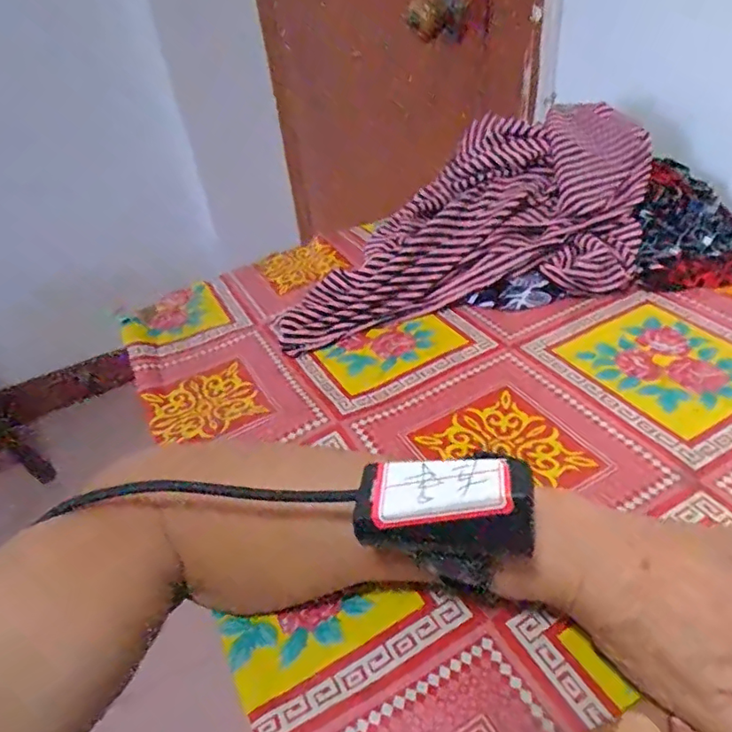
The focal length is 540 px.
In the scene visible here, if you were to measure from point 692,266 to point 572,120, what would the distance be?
0.561 feet

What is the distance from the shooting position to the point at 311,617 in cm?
27.3

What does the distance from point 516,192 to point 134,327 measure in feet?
1.171

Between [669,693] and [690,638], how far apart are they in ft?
0.072

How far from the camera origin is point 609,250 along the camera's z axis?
45.8 centimetres

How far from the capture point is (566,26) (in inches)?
23.97

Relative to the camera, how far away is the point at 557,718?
9.06 inches

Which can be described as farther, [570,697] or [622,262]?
[622,262]

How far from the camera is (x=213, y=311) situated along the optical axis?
1.653ft

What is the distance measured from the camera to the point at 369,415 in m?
0.382

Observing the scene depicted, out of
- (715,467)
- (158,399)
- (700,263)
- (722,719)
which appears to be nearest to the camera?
(722,719)

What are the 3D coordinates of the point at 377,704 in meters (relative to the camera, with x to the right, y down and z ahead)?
(0.005, 0.149, 0.239)

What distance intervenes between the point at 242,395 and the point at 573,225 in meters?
0.310

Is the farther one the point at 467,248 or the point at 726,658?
the point at 467,248

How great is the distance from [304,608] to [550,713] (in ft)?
0.396

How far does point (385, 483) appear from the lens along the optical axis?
223 millimetres

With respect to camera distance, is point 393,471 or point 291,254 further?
point 291,254

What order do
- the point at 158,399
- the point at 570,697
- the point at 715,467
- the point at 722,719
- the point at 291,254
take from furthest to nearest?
the point at 291,254 > the point at 158,399 > the point at 715,467 > the point at 570,697 > the point at 722,719

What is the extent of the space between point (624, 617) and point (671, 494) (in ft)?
0.380

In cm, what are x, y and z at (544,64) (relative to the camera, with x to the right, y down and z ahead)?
(20.6, -34.9, 63.0)

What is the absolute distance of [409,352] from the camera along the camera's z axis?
43.5 centimetres

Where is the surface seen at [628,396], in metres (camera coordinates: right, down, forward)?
(0.179, 0.021, 0.370)

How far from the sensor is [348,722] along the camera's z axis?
0.765 feet
